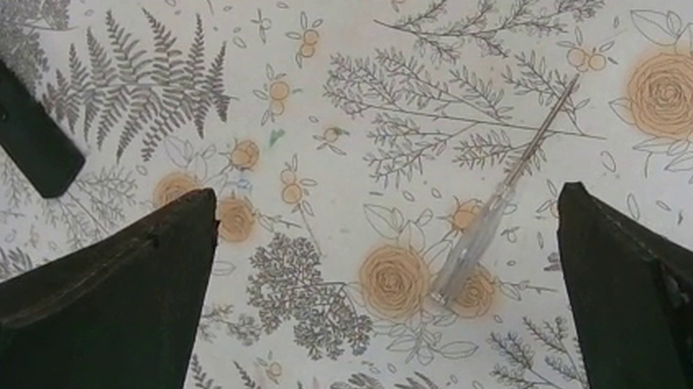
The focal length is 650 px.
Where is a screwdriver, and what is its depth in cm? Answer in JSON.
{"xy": [478, 238], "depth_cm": 33.6}
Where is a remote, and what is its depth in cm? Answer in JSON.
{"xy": [33, 140], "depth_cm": 42.8}
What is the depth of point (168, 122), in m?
0.41
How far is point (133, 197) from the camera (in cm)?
41.1
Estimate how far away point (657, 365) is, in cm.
9.5
